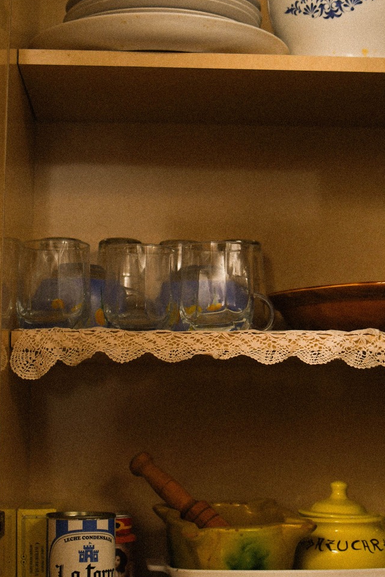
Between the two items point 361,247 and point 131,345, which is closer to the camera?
point 131,345

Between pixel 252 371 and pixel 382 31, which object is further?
pixel 252 371

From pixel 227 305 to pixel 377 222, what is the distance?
1.26 ft

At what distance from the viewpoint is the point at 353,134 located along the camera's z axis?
4.33 ft

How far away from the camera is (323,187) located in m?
1.31

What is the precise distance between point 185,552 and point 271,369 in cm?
33

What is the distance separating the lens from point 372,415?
127cm

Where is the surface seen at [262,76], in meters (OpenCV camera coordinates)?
(0.09, -0.28, 1.07)

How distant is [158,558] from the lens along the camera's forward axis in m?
1.22

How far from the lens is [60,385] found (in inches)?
49.4

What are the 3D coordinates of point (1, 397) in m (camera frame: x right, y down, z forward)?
(-0.22, 0.12, 0.94)

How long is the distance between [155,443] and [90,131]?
497 millimetres

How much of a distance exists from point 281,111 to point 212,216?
0.20m

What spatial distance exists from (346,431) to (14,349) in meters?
0.55

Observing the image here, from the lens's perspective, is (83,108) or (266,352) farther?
(83,108)

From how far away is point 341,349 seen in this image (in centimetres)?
98

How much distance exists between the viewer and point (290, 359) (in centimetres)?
127

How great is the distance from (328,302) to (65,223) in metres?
0.47

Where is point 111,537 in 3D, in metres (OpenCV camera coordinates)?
(-0.10, 0.31, 1.02)

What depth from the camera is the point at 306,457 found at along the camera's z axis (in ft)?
4.14

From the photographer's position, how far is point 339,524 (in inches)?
42.3
